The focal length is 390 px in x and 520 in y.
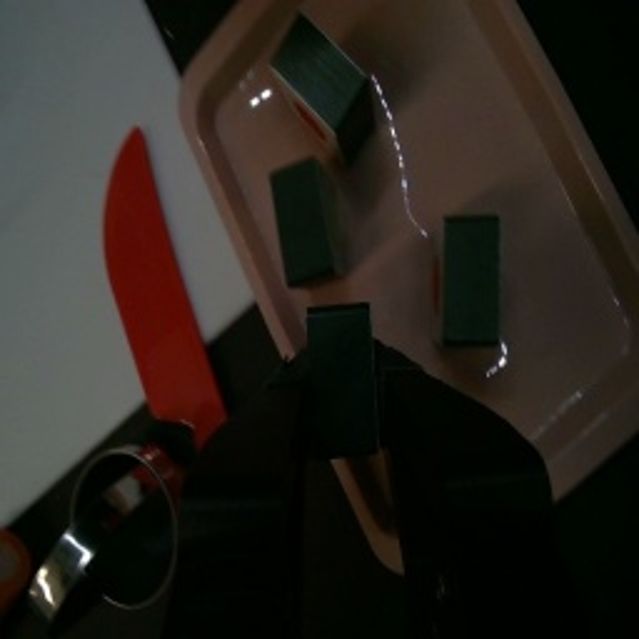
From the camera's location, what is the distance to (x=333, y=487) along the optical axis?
0.19 m

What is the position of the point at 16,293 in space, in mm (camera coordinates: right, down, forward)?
(-173, -12, 219)

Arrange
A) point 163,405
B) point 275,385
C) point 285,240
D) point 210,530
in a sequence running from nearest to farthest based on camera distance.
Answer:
1. point 210,530
2. point 275,385
3. point 285,240
4. point 163,405

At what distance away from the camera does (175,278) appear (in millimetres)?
198

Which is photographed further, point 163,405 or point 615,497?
point 163,405

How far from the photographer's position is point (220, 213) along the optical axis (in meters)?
0.19

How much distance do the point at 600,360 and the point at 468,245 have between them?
0.08 meters

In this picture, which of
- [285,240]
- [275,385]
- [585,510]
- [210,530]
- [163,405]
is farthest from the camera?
[163,405]

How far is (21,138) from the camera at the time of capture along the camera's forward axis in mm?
217

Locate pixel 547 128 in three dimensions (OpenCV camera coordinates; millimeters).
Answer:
(96, -61, 164)

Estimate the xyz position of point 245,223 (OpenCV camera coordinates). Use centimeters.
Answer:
(-3.7, -3.6, 19.0)

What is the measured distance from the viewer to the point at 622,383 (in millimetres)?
160

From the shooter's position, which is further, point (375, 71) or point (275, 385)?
point (375, 71)

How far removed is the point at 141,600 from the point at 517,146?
22.5cm

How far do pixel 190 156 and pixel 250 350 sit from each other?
81mm

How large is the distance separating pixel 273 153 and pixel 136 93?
8.0 centimetres

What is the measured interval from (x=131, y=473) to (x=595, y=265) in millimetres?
211

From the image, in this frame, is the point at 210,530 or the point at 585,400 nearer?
the point at 210,530

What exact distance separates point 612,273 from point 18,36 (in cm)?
31.4

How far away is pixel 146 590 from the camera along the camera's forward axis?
0.17m

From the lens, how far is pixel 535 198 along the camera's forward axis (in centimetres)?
17.0

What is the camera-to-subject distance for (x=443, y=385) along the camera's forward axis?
0.10 metres

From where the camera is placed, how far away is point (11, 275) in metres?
0.22
